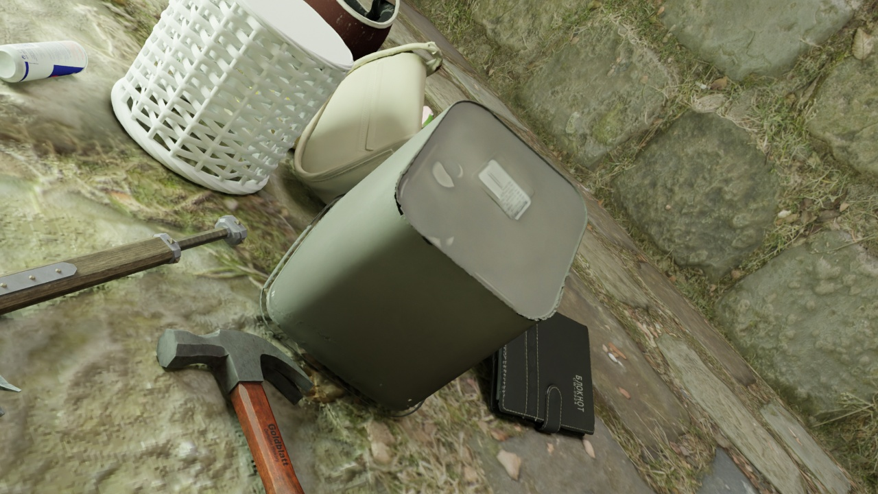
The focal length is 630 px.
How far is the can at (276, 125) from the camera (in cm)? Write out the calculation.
Edge pixels: (237, 116), (314, 116)
Physical size ≈ 10.6 cm
Size in the image = 314 - 237 = 77 px
Distance = focal length * physical size / size in the image = 630 * 10.6 / 77 = 86.7 cm
